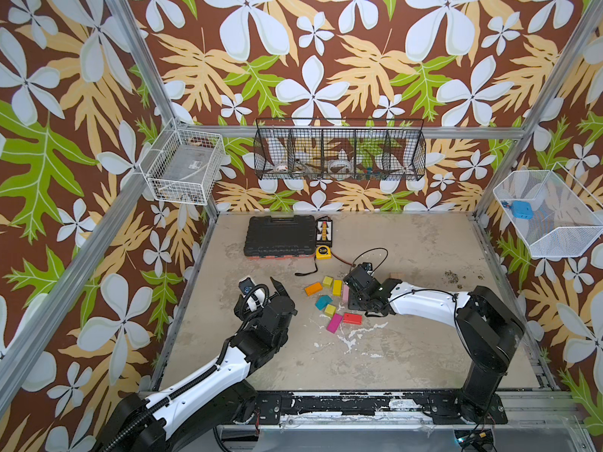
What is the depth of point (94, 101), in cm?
63.0
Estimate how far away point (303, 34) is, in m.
0.74
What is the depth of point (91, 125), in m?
0.62
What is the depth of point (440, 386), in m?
0.80
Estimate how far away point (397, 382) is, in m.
0.81
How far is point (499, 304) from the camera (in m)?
0.51
